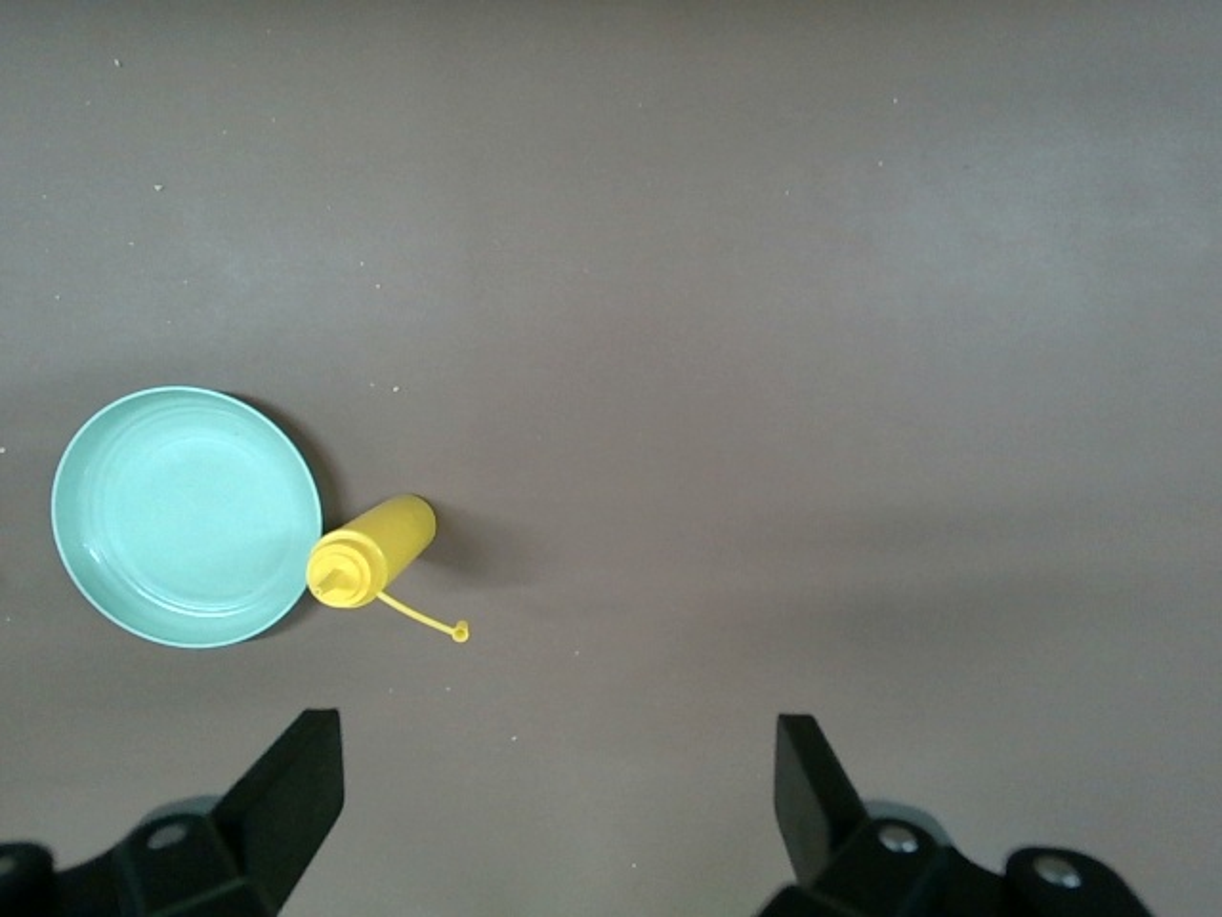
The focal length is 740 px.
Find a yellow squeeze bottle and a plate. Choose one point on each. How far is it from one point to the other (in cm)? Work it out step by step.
Yellow squeeze bottle: at (363, 554), depth ≈ 42.7 cm
Plate: at (184, 497), depth ≈ 56.2 cm
Difference across the image ≈ 18.7 cm
Depth difference = 56.2 - 42.7 = 13.5 cm
Total distance = √(difference across the image² + depth difference²) = √(18.7² + 13.5²) = 23.1 cm
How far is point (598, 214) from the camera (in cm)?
54.6
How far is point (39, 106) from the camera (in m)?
0.53
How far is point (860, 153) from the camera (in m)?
0.54
